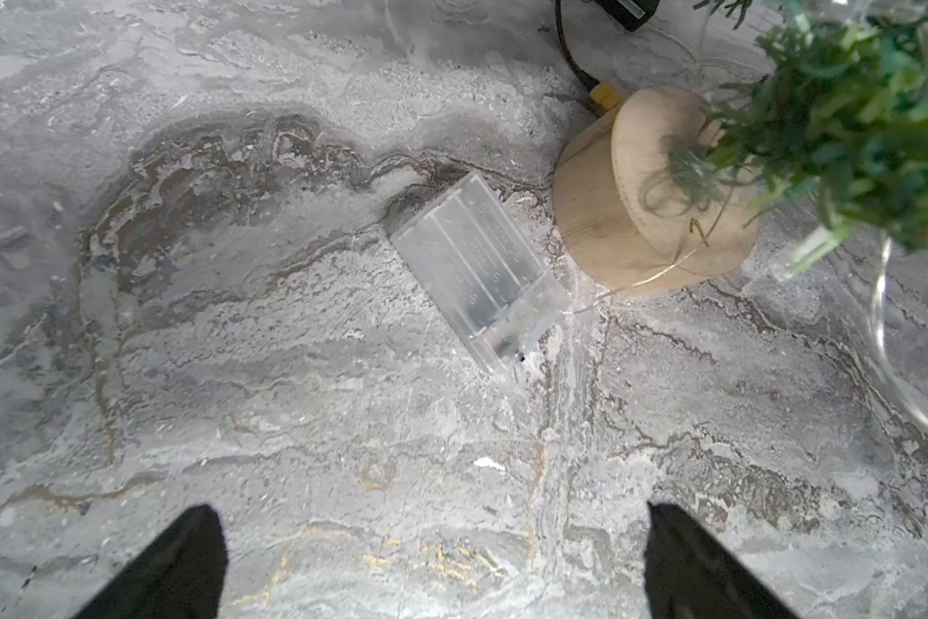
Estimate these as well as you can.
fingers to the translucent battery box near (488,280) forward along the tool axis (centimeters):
14.2
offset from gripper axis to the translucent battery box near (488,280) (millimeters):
right: 22, down: 32
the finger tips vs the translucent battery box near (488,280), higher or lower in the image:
lower
